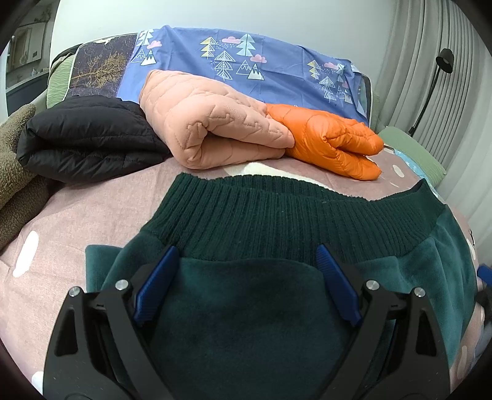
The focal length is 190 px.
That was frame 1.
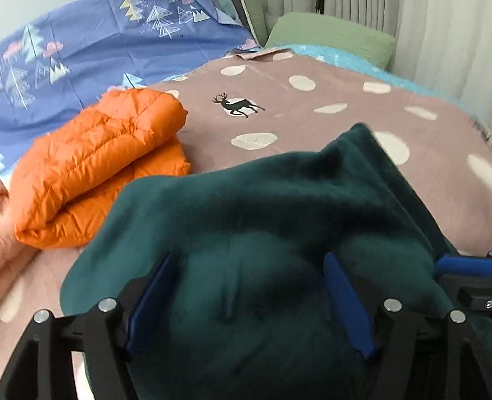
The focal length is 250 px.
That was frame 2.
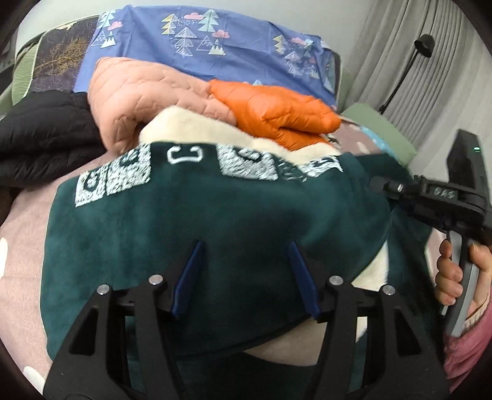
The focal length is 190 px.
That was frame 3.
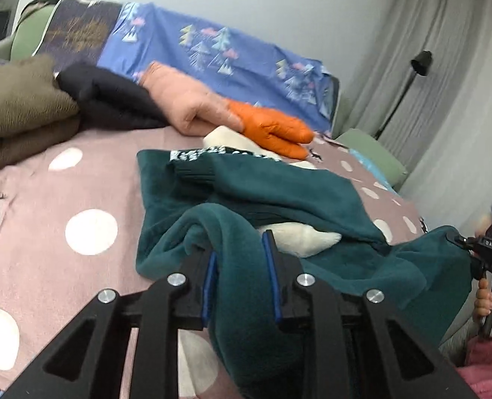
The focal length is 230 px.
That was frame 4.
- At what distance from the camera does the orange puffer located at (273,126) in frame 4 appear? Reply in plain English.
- It's about 22.1 in away.
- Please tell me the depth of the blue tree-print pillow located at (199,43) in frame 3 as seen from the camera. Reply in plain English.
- Approximately 26.2 in.
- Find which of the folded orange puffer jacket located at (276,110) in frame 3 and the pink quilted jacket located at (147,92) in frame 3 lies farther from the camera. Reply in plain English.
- The folded orange puffer jacket is the farther one.
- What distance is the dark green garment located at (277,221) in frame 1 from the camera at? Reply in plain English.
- Around 5.7 in.
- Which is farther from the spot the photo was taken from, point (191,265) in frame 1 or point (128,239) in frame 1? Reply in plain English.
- Point (128,239) in frame 1 lies farther out.
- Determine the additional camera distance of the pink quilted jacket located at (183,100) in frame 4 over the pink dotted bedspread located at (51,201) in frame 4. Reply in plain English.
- By about 8.9 in.
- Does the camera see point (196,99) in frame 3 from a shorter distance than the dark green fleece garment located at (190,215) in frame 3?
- No.
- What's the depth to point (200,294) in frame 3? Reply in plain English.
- Depth: 3.6 in.
